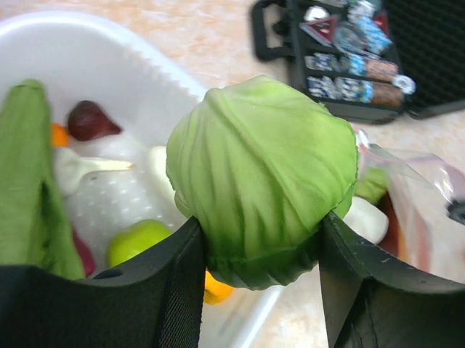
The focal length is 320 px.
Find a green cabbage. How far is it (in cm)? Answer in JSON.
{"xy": [261, 174], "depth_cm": 11.8}
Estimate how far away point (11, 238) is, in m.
0.25
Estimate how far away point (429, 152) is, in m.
0.62
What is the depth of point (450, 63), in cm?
56.9
